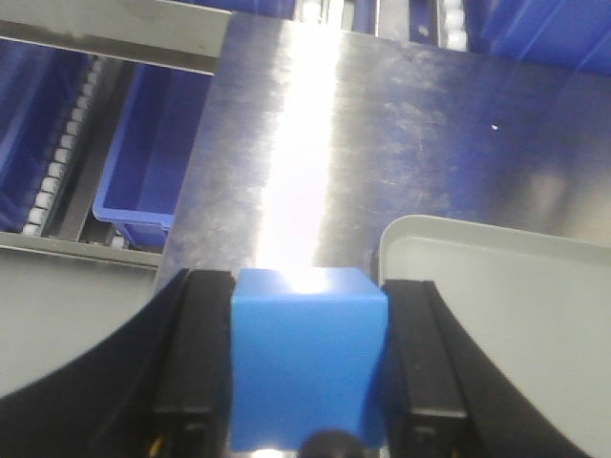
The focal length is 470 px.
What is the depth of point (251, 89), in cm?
39.5
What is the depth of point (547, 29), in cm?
44.3
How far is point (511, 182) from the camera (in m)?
0.375
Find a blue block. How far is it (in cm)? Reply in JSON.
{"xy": [308, 328], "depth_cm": 10.1}
